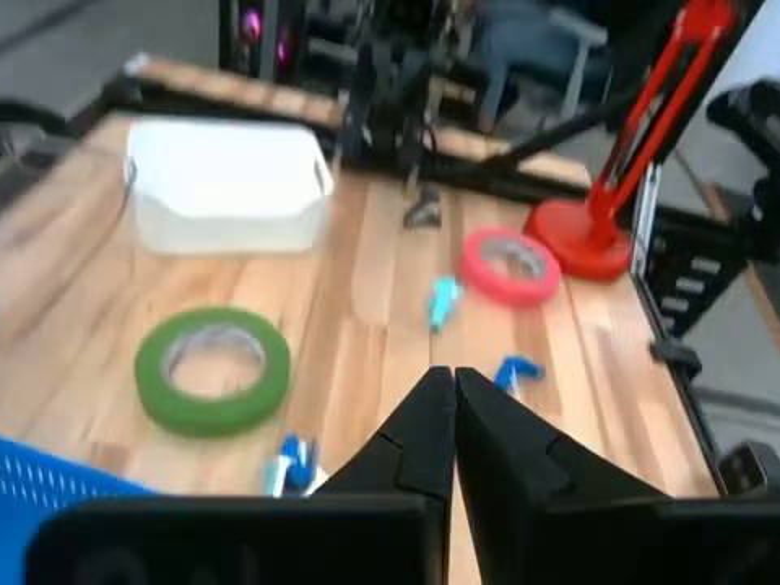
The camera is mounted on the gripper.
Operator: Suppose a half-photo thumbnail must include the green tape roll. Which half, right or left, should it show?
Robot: left
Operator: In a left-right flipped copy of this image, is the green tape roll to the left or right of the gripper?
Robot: right
